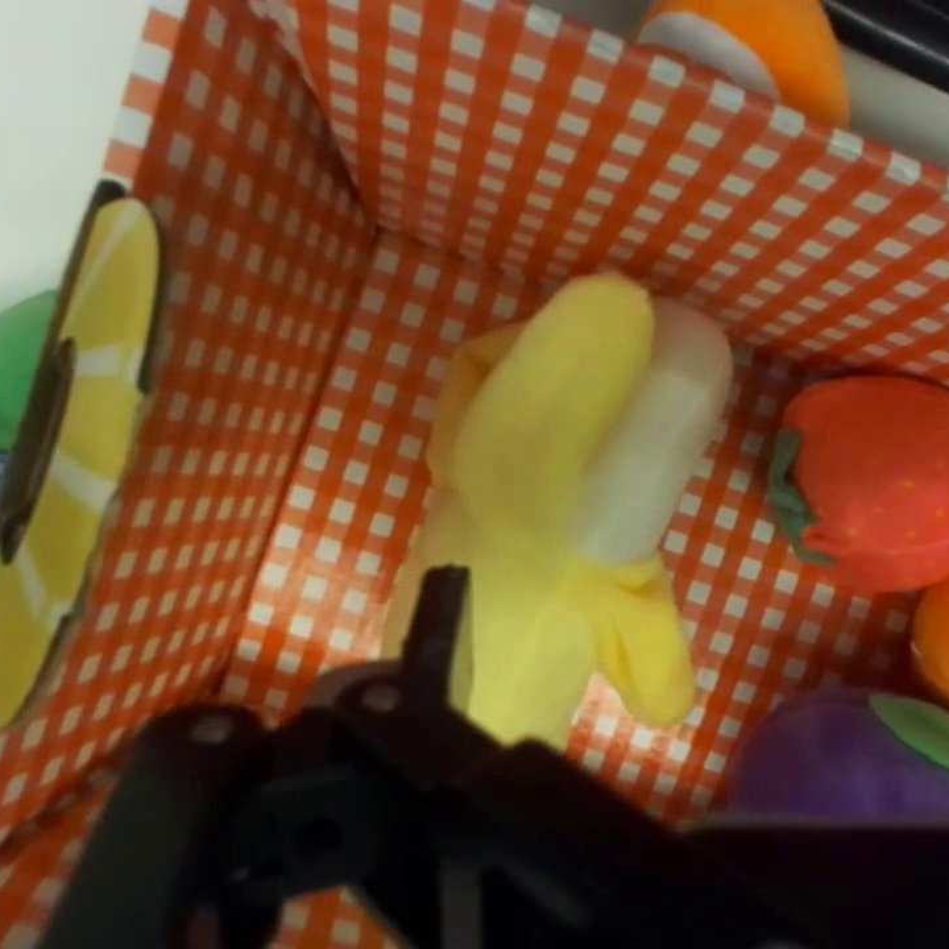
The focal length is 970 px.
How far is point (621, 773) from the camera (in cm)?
26.3
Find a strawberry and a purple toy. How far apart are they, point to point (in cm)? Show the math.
Strawberry: pixel (906, 480), depth: about 20.8 cm
Purple toy: pixel (865, 759), depth: about 21.1 cm
Offset in the image plane: about 6.2 cm
Depth offset = 21.1 - 20.8 = 0.3 cm
Straight-line distance = sqrt(offset in the image plane^2 + depth offset^2) = sqrt(6.2^2 + 0.3^2) = 6.2 cm
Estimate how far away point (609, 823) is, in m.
0.088
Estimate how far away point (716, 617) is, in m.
0.258
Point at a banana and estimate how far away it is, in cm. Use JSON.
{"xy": [537, 488], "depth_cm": 18.6}
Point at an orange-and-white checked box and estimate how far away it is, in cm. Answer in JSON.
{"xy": [245, 330], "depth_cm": 19.7}
